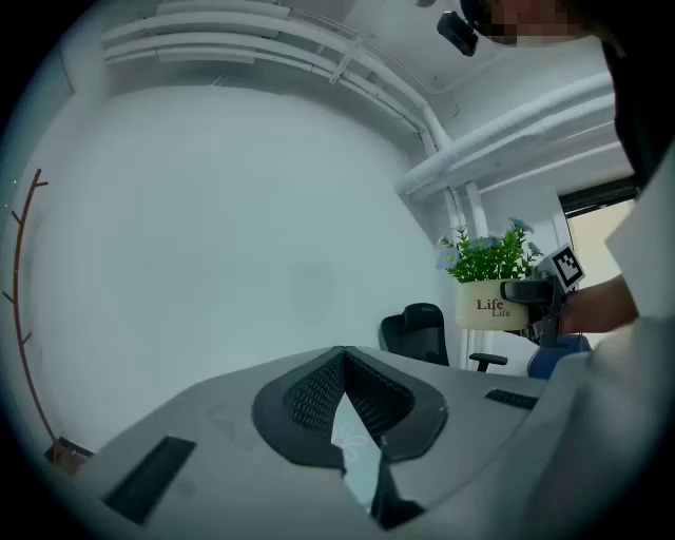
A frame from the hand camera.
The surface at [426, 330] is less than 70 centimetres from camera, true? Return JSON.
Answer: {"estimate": false}
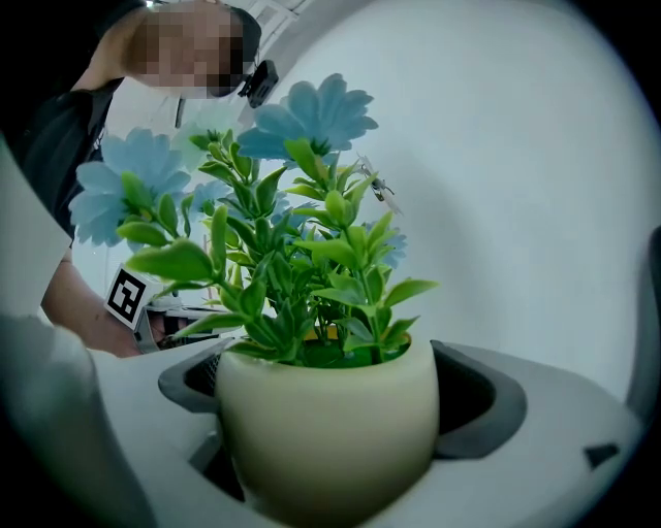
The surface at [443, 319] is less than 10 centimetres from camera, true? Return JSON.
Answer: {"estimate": false}
